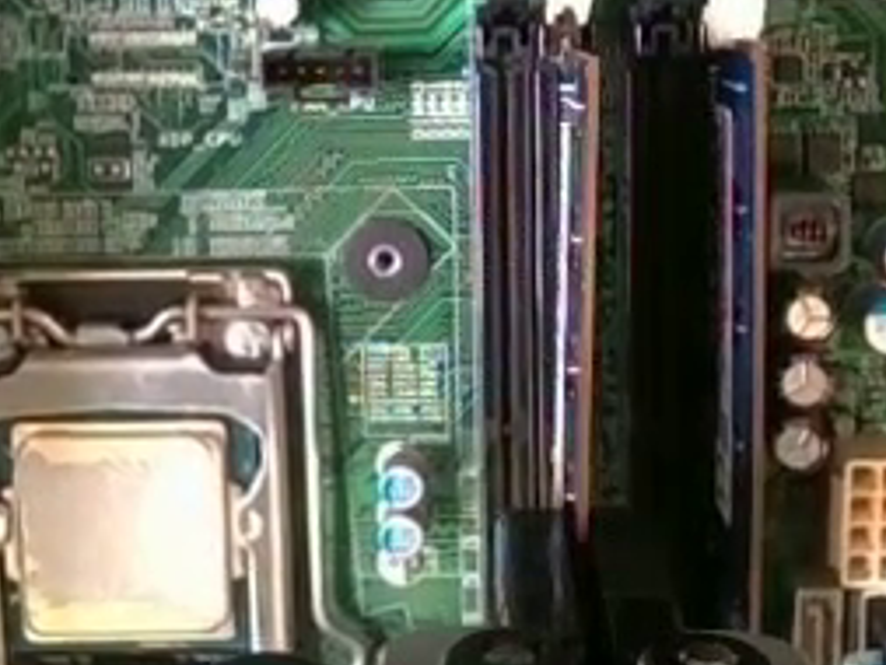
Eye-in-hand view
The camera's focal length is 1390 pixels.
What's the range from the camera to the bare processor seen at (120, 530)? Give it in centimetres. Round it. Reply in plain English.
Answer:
The bare processor seen at (120, 530) is at a depth of 20 cm.
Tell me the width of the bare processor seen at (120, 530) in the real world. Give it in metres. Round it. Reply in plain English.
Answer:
The true width of the bare processor seen at (120, 530) is 0.03 m.
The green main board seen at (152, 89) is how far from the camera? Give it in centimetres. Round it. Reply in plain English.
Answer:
From the viewpoint of this photo, the green main board seen at (152, 89) is 19 cm away.
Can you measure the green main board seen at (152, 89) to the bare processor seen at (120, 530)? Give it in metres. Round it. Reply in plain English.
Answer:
The estimated distance from the bare processor seen at (120, 530) to the green main board seen at (152, 89) is 0.06 m.
